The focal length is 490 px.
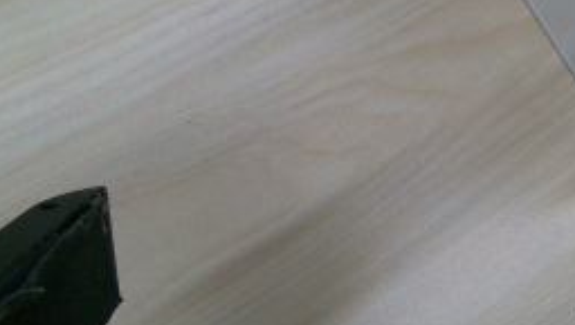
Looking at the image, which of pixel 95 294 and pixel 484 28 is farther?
pixel 484 28

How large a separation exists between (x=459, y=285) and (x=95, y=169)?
0.434ft

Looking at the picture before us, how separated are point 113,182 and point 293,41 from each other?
0.080m

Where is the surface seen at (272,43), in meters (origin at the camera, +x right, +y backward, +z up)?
(-0.005, -0.178, 0.043)

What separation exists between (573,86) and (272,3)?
11.8 cm

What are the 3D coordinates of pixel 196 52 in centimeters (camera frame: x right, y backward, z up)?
(-3.2, -17.5, 3.9)

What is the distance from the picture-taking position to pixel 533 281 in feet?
0.559

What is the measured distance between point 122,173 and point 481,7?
14.6 centimetres

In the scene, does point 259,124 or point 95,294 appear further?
point 259,124

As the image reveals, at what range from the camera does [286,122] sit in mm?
174

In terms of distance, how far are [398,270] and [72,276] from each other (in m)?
0.118

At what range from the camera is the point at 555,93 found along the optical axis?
0.182m

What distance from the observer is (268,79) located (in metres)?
0.176

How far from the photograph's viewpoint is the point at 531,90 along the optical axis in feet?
0.594

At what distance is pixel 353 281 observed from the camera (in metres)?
0.167

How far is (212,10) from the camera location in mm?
178

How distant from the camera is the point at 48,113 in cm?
16.9

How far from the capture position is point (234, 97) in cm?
17.4

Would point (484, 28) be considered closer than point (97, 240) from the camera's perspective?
No

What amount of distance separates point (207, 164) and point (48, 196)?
0.054 m

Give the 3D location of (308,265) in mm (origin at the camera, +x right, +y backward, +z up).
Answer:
(7, -167, -36)
